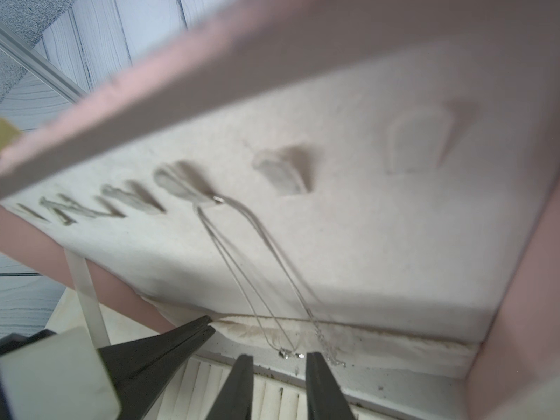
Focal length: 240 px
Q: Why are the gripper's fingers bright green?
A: They aren't green; they're black.
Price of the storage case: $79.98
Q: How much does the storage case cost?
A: $79.98
Q: Please compute the straight-line distance between the point at column 286, row 352 and the hook at column 203, row 198. I need it in m.
A: The point at column 286, row 352 and the hook at column 203, row 198 are 0.122 m apart.
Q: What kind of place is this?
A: Inside an open jewelry box
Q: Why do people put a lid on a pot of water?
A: A lid traps heat so the water boils faster.
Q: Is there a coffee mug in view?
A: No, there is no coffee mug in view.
Q: Give the depth of the hook at column 203, row 198 relative to the camera. I need it in m.
A: The depth of the hook at column 203, row 198 is 0.070 m.
